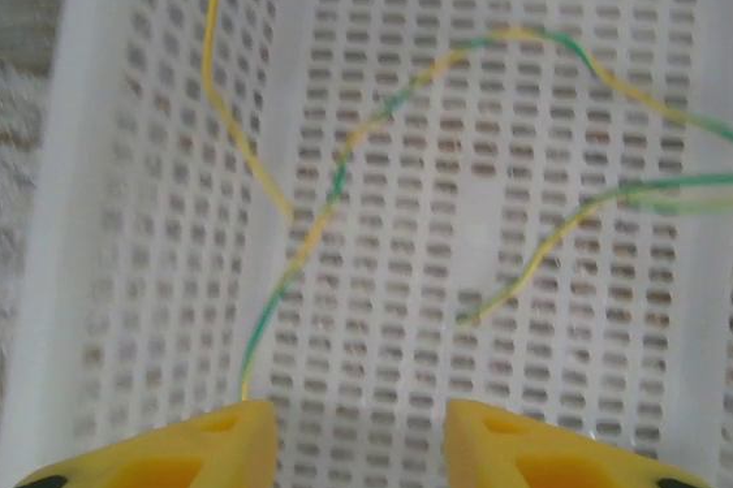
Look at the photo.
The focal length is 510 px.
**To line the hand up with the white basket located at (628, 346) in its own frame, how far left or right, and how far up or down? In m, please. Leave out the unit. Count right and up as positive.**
0.114, -0.063

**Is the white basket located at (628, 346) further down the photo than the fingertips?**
no

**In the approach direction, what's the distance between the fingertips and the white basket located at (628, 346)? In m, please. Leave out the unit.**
0.106

